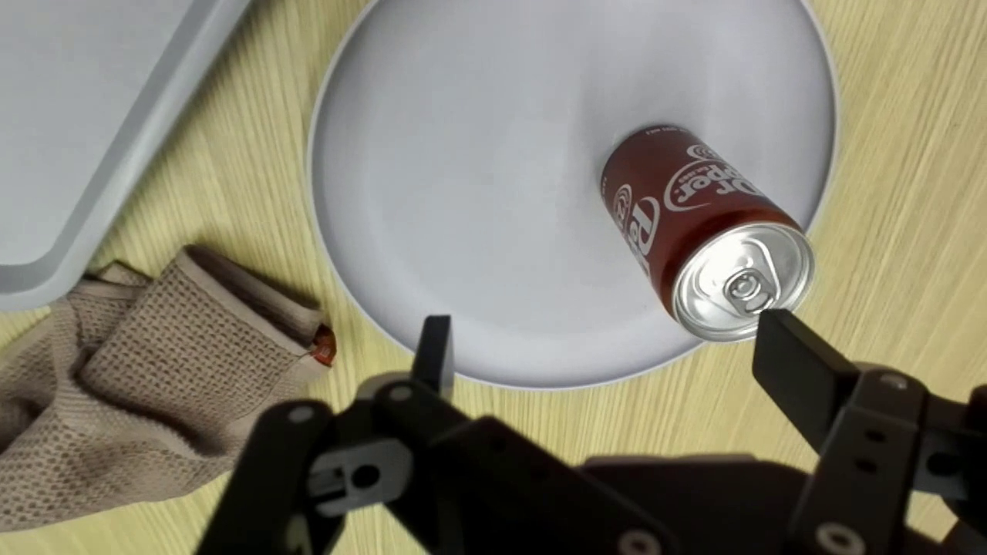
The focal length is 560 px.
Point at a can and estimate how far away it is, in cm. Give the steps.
Pixel: (721, 249)
Edges: (652, 281), (750, 182)
Apparent size = √((750 - 652)² + (281 - 182)²) = 139 px
Actual size ≈ 5.3 cm
Depth = focal length × actual size / apparent size = 560 × 5.3 / 139 = 21.4 cm
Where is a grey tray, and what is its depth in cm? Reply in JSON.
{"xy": [104, 58], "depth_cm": 24.9}
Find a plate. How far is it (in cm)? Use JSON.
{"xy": [484, 97], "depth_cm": 26.8}
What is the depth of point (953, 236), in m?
0.333
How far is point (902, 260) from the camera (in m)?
0.342
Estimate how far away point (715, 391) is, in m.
0.395
